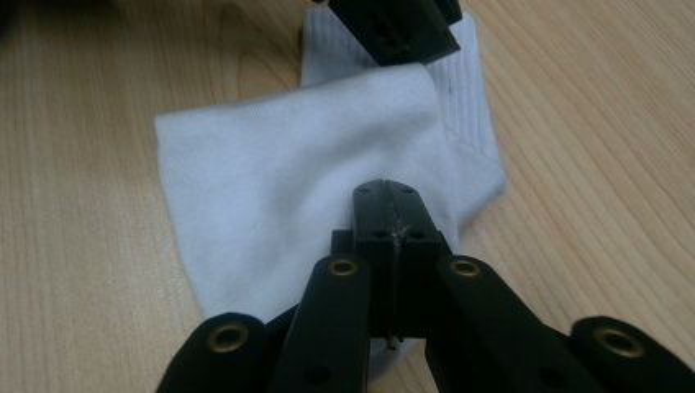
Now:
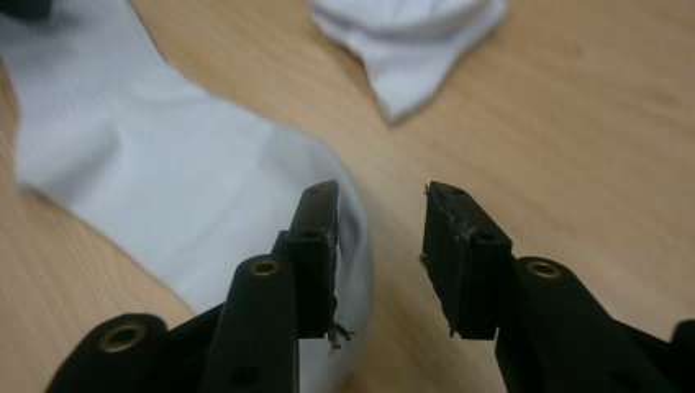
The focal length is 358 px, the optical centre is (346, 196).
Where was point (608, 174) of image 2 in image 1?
out of view
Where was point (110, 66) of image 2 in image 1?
[433, 167]
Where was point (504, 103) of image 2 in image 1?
out of view
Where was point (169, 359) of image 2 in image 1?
on the gripper
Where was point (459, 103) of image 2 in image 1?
out of view
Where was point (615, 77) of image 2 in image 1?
out of view
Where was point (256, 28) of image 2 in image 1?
[631, 183]
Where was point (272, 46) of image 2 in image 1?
[658, 227]
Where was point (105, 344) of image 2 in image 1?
on the gripper
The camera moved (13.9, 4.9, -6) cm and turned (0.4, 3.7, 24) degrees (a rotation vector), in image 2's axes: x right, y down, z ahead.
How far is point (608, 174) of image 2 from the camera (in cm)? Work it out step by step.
Same point in image 1: out of view, so can't triangulate
Depth ≈ 15.8 cm
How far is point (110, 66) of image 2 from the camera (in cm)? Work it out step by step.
Same point in image 1: (433, 167)
Lens distortion: small
Corrected for the turn = (433, 167) rotated by (-0.4, -3.7, -24) degrees = (391, 142)
Parallax in x = 391 - 110 = 281 px
Pixels from centre = 391 - 346 = 45 px
Depth = (focal length · move right - pixels from centre · move ahead) / parallax = (358 · 13.9 - 45 · (-6)) / 281 = (4976.2 - (-270)) / 281 = 5246.2 / 281 = 18.7 cm
